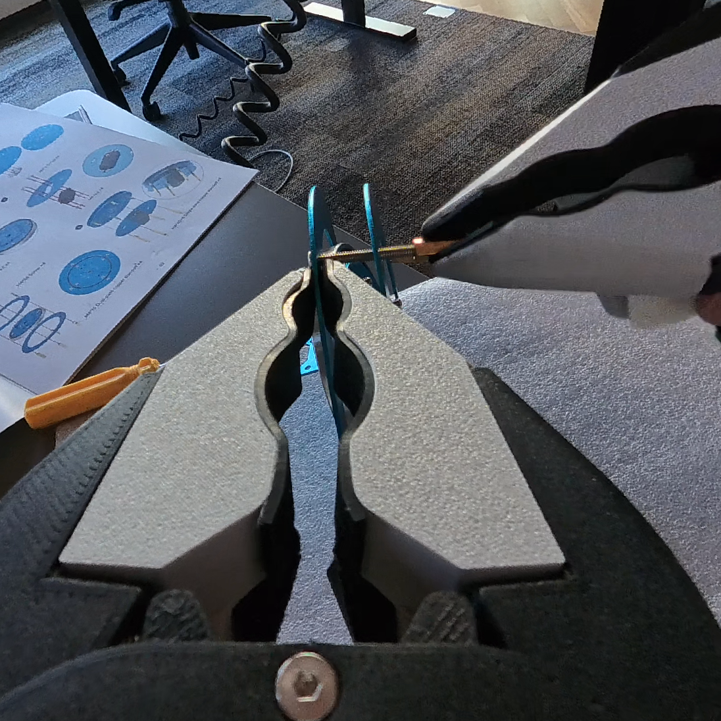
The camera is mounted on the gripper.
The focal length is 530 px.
* **the dark counter at (x=224, y=268) depth value:** 320 mm.
* **the brass screw at (x=375, y=252) depth value:** 150 mm.
* **the orange tool handle at (x=88, y=391) depth value:** 259 mm.
* **the spot at pixel (x=198, y=397) depth value:** 89 mm.
